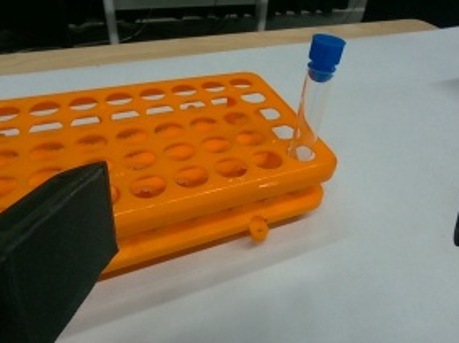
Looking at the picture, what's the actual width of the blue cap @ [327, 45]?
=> ~1.4cm
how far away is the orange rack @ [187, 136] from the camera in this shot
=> ~21.2cm
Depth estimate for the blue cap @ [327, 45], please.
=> ~16.4cm
